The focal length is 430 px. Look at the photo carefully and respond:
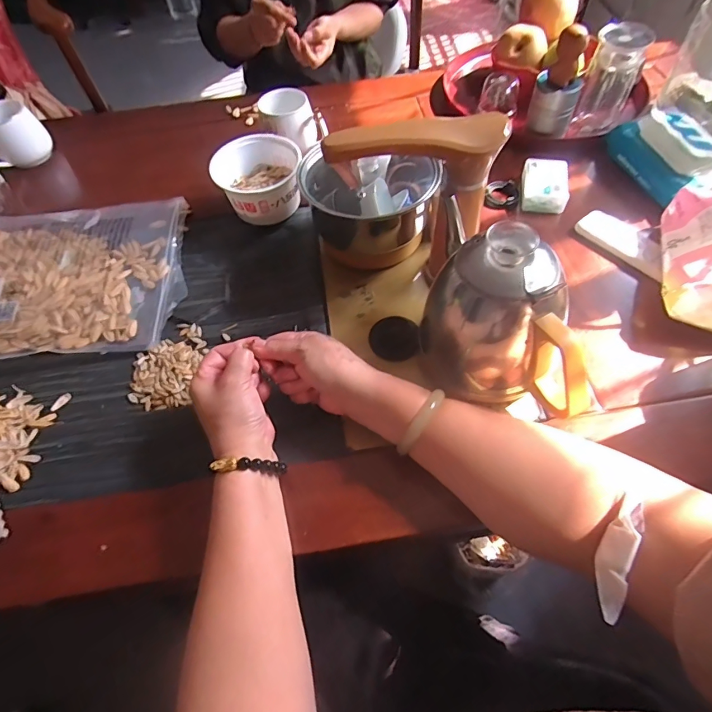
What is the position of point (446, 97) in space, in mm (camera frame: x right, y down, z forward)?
(152, -433, 714)

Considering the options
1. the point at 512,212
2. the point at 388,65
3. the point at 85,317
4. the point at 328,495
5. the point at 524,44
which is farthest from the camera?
the point at 388,65

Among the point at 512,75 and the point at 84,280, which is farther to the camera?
the point at 512,75

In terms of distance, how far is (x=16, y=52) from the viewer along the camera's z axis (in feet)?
3.904

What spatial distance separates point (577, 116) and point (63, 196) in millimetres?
857

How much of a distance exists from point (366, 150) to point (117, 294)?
36.3 centimetres

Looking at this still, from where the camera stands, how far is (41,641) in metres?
0.930

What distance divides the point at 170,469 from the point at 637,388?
471 millimetres

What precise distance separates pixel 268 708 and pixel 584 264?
53.0cm

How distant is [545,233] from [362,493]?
0.397 meters

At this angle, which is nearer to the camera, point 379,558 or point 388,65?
point 379,558

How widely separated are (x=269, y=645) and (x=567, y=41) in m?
0.712

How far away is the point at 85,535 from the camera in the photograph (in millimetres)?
389

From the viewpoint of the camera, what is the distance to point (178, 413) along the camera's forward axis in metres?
0.462

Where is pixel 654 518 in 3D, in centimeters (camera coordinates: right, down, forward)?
(19.6, 10.7, 28.0)

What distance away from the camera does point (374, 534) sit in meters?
0.370

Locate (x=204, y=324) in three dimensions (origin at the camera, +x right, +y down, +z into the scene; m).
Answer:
(-0.179, -0.037, 0.522)

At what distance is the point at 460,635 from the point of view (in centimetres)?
42.7

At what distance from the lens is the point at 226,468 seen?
0.351m

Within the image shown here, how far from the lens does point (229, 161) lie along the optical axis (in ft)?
1.933

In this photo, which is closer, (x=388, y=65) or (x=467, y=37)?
(x=388, y=65)

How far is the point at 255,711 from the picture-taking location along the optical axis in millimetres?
263

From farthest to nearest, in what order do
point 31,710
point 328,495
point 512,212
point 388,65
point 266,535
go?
1. point 388,65
2. point 31,710
3. point 512,212
4. point 328,495
5. point 266,535
